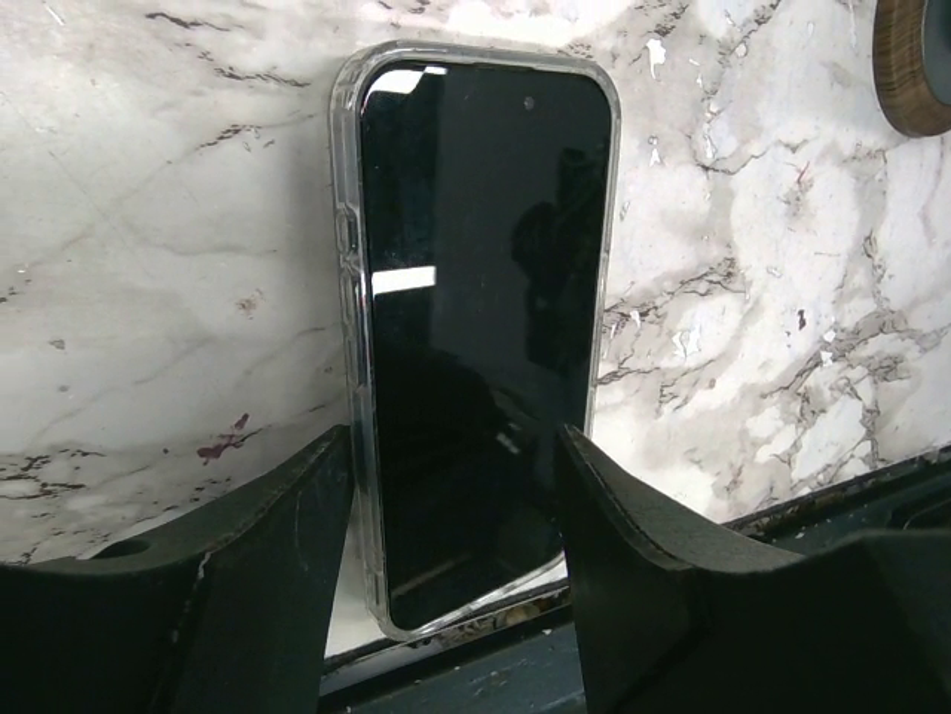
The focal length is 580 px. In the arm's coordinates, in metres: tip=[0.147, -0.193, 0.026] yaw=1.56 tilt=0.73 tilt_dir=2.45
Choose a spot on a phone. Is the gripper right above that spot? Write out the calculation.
Phone: pixel (473, 155)
Going straight down, the gripper lands at: (451, 436)
Offset right in the image ~ 0.005 m
Offset up in the image ~ 0.068 m
Image right, in the arm's axes = (cos(yaw), sin(yaw)) = (cos(1.56), sin(1.56)) = (0.011, 1.000)
Image up, in the arm's axes = (-sin(yaw), cos(yaw)) = (-1.000, 0.011)
Move = offset right * image right + offset up * image up = 0.005 * (0.011, 1.000) + 0.068 * (-1.000, 0.011) = (-0.068, 0.006) m
Goal = tip + move = (0.147, -0.193) + (-0.068, 0.006) = (0.079, -0.187) m
Length of the move = sqrt((-0.068)**2 + 0.006**2) = 0.068 m
Lined up (within 0.02 m)? 0.068 >= 0.02, so no
